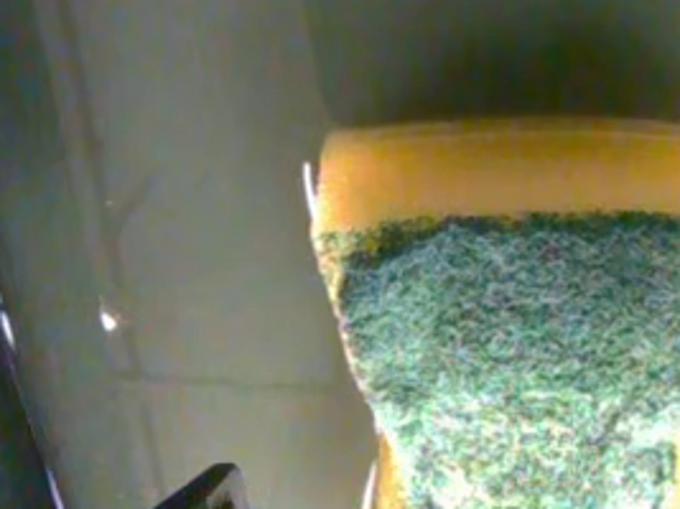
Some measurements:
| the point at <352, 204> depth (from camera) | 101 mm |
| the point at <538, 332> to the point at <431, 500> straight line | 36 mm |
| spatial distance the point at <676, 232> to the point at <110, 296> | 89 mm |
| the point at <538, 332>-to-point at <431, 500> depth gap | 23 mm |
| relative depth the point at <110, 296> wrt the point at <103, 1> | 28 mm |
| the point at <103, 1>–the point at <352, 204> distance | 42 mm |
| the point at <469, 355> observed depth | 101 mm |
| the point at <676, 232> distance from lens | 88 mm |
